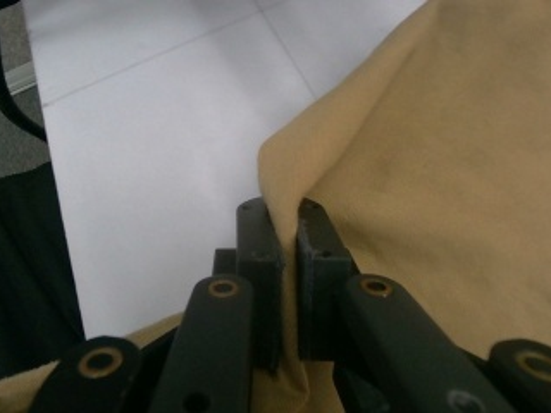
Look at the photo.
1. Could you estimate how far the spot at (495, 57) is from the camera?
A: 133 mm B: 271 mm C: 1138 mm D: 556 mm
A: 133 mm
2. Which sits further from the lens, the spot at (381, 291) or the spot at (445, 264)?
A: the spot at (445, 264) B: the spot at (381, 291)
A: the spot at (445, 264)
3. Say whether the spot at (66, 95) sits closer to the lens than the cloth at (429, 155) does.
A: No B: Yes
A: No
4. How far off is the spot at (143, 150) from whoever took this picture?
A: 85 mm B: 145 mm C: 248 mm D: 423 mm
B: 145 mm
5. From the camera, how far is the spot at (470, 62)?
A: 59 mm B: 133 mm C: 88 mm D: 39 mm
B: 133 mm
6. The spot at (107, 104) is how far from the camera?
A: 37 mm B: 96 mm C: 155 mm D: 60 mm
C: 155 mm
